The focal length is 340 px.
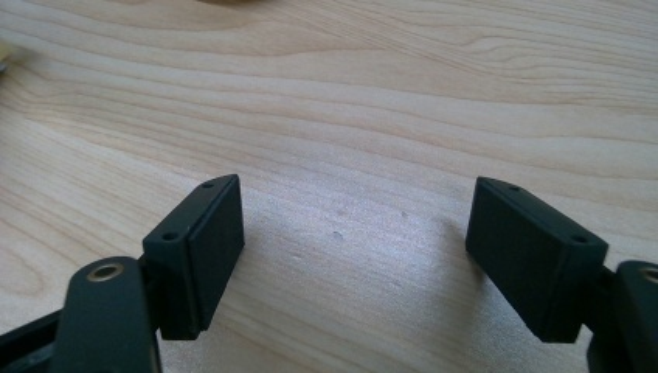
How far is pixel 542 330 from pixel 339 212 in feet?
0.202

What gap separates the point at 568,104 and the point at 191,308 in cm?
14.8

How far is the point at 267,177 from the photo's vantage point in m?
0.114

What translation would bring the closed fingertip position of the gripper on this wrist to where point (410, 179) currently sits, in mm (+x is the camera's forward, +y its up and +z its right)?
(2, 9, 19)

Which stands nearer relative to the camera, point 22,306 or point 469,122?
point 22,306

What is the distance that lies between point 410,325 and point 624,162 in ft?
0.322

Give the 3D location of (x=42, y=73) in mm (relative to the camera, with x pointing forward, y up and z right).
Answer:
(137, 46, -117)

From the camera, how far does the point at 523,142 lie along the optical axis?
122mm

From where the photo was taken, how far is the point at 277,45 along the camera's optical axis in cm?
14.6

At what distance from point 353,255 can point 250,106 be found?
0.069 metres

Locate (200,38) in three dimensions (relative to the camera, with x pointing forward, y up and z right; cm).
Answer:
(14.8, 6.5, -5.6)

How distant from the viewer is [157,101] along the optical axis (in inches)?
5.13

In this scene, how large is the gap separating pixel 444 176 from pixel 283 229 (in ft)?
0.187

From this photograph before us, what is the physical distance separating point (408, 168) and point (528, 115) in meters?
0.054

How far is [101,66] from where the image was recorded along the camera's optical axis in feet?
0.458

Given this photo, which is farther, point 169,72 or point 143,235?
point 169,72

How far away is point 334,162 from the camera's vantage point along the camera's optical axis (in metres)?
0.117

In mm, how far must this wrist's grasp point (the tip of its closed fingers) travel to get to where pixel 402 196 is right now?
16

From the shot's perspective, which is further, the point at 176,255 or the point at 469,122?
the point at 469,122

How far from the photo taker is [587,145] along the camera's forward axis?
0.399 feet

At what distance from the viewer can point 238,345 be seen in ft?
0.293

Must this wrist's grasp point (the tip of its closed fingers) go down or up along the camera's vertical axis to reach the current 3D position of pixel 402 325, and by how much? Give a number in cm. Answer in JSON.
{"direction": "down", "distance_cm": 3.1}

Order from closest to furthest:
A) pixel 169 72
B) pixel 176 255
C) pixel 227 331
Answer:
1. pixel 176 255
2. pixel 227 331
3. pixel 169 72

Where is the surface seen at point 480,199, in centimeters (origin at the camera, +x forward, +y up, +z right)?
(8.4, -0.3, 3.8)

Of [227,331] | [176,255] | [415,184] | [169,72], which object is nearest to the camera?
[176,255]

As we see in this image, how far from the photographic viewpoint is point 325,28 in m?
0.151

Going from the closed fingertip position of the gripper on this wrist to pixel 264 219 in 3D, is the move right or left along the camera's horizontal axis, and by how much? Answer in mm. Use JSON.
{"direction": "left", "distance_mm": 29}
